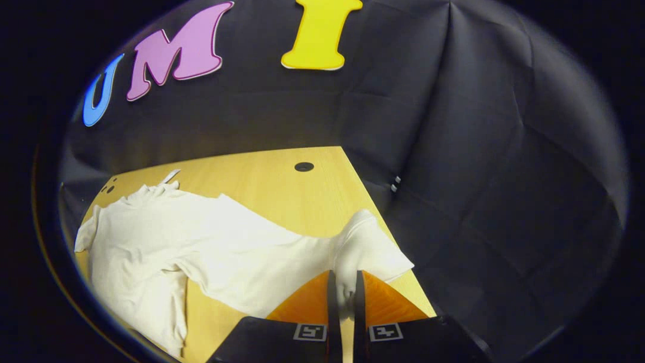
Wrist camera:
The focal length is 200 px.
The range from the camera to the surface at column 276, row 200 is 42 cm.
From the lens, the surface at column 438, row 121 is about 48 cm away.
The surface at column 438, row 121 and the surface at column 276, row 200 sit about 52 cm from each other.
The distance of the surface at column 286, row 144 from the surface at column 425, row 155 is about 46 cm.
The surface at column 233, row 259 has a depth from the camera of 26 cm.
